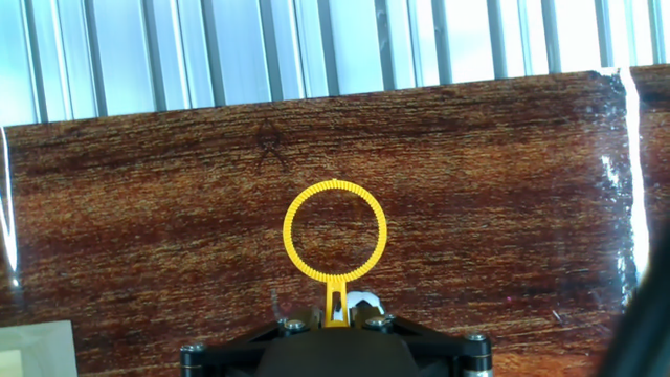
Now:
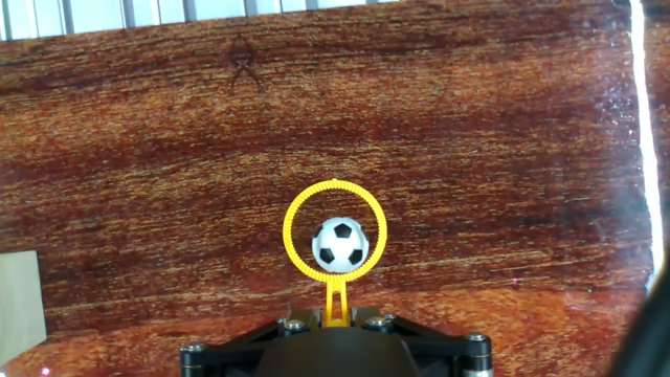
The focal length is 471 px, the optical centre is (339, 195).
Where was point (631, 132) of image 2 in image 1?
[628, 208]
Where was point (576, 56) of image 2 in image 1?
[579, 138]
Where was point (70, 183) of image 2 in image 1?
[104, 257]
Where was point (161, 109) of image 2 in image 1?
[192, 187]
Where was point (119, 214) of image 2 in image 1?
[151, 286]
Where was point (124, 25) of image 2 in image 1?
[155, 109]
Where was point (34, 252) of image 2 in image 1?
[68, 322]
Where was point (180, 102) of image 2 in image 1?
[210, 181]
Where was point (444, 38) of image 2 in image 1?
[456, 122]
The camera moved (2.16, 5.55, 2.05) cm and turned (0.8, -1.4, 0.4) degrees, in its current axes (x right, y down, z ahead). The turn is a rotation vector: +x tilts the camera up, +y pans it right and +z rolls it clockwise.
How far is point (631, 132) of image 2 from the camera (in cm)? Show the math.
In image 1: (628, 208)
Lens distortion: small
Corrected for the turn = (628, 208) rotated by (-0.8, 1.4, -0.4) degrees = (644, 213)
Shift in y = 213 − 132 = 81 px
Pixels from centre = 213 − 195 = 18 px
Depth = (focal length × move down − pixels from centre × move ahead) ÷ shift = (471 × 5.55 − 18 × 2.05) ÷ 81 = (2614.05 − 36.9) ÷ 81 = 2577.15 ÷ 81 = 31.8 cm
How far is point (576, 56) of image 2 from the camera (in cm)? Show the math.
In image 1: (579, 138)
Lens distortion: small
Corrected for the turn = (579, 138) rotated by (-0.8, 1.4, -0.4) degrees = (593, 142)
Shift in y = 142 − 56 = 86 px
Pixels from centre = 142 − 195 = -53 px
Depth = (focal length × move down − pixels from centre × move ahead) ÷ shift = (471 × 5.55 − (-53) × 2.05) ÷ 86 = (2614.05 − (-108.65)) ÷ 86 = 2722.7 ÷ 86 = 31.7 cm
